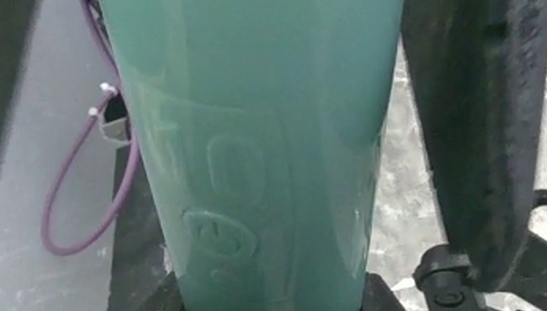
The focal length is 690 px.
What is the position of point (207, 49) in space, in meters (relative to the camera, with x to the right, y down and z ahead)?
(-0.006, -0.010, 0.069)

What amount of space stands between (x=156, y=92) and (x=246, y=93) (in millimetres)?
10

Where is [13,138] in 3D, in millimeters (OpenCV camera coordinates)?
(-268, -17, 721)

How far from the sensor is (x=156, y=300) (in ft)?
0.40

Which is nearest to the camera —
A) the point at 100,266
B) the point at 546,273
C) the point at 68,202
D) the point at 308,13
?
the point at 308,13

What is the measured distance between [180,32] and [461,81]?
0.109 ft

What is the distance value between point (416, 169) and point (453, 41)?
43.7cm

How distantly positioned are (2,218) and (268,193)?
0.62m

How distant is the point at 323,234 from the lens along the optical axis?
0.308 ft

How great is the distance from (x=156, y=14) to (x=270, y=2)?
0.01 metres

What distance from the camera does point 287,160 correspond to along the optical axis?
80 mm

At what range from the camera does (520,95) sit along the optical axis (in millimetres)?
73

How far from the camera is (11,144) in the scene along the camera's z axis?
71.5 cm

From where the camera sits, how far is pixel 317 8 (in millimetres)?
66

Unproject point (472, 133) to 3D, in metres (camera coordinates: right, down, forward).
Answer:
(0.022, -0.002, 0.077)

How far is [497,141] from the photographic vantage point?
0.07m

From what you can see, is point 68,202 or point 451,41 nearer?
point 451,41

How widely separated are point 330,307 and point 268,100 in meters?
0.05

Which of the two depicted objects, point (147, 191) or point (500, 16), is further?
point (147, 191)

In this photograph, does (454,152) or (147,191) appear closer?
(454,152)

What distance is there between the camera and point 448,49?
0.276ft

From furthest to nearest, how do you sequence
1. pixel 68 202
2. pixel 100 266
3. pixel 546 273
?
1. pixel 68 202
2. pixel 100 266
3. pixel 546 273

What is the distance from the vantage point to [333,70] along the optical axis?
0.240 ft
